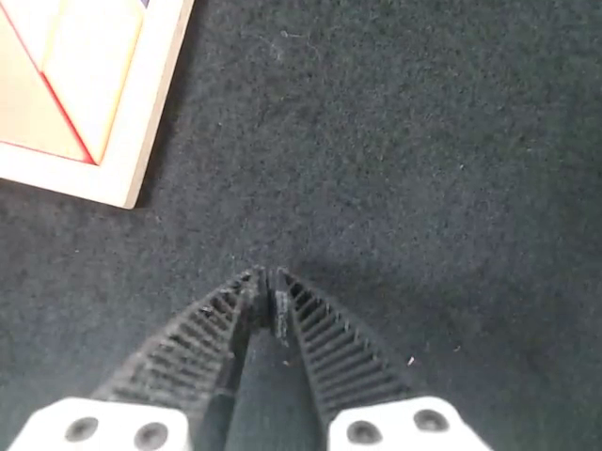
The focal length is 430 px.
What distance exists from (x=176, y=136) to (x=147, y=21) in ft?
0.128

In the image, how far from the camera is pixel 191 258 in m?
0.150

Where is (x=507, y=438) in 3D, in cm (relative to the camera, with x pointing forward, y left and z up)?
(14.4, -7.1, -7.4)

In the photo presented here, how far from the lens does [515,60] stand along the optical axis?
14.7 cm

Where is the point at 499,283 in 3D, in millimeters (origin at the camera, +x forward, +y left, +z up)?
(145, -69, -22)

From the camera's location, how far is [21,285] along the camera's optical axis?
15.1 centimetres

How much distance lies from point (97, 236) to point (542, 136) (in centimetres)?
15.7

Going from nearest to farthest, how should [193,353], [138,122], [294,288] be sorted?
[193,353], [294,288], [138,122]

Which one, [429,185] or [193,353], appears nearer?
[193,353]

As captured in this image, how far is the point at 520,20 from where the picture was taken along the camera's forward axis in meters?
0.148

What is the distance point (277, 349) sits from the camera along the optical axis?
0.497ft

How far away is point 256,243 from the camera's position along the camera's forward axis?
150 millimetres

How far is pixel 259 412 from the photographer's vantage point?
0.497 feet

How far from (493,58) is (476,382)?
0.111 meters

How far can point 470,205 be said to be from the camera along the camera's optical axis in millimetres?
146

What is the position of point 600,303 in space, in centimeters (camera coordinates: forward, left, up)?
(14.3, -10.2, -2.8)

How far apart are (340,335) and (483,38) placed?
0.115 m

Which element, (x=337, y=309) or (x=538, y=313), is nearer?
(x=337, y=309)

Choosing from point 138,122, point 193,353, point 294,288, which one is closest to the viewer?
point 193,353

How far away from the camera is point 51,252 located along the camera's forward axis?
5.95 inches

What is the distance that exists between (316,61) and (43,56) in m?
0.093

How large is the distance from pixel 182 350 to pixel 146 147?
0.077m

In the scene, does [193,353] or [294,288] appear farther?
[294,288]
